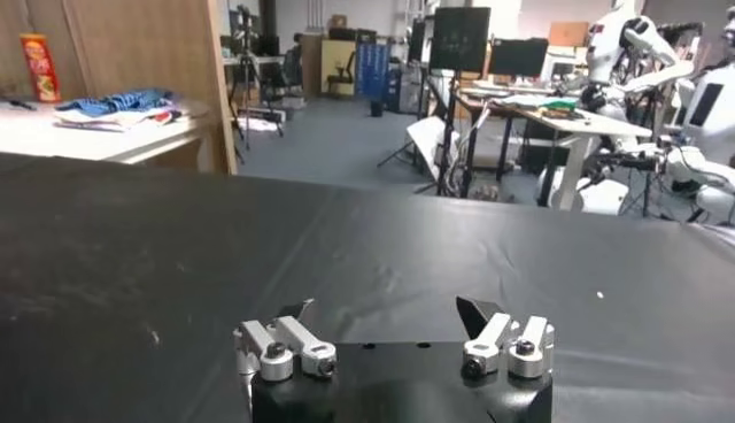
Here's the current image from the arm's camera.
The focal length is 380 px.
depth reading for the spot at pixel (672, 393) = 30 cm
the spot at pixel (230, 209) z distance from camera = 56 cm
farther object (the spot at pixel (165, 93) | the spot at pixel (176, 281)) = the spot at pixel (165, 93)
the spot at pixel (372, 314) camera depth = 37 cm
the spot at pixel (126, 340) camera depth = 32 cm
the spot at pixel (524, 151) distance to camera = 374 cm
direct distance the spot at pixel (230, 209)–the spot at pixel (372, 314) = 31 cm
